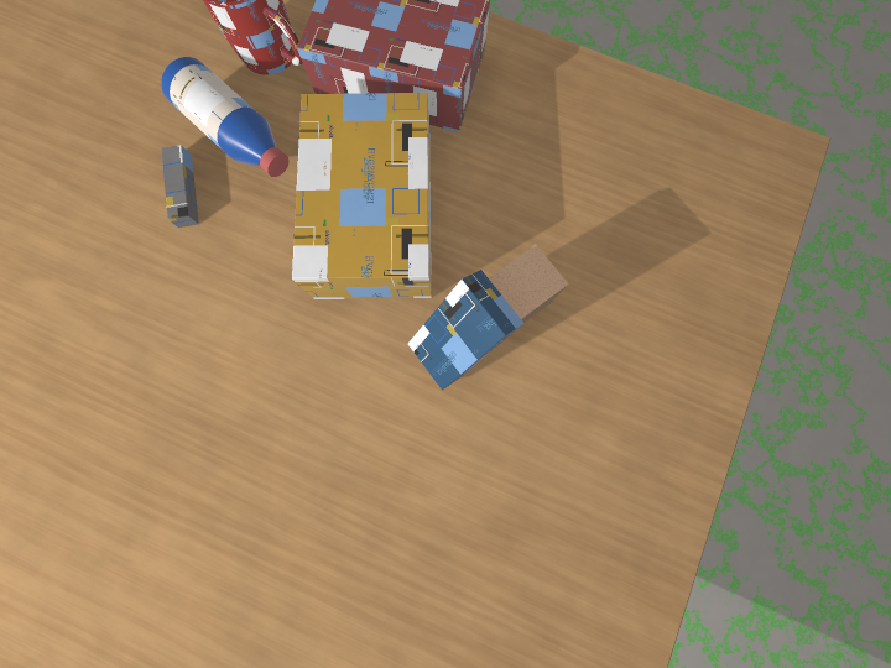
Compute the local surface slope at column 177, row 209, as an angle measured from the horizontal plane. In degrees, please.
about 0°
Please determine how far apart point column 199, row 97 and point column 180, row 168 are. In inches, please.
about 3.3 inches
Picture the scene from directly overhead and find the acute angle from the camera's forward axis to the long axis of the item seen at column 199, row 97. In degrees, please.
about 48°
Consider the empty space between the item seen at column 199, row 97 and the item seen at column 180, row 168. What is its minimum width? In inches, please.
about 1.1 inches
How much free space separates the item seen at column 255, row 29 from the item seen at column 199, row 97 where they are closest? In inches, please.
about 1.5 inches
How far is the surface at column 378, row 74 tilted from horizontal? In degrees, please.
about 89°
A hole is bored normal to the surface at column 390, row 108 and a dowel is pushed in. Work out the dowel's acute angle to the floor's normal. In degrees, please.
about 0°
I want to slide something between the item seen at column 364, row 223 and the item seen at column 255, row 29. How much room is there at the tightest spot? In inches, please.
about 3.0 inches
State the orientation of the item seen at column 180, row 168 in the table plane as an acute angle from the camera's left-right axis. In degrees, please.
about 79°
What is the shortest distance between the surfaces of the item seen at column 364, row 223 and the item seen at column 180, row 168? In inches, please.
about 5.6 inches
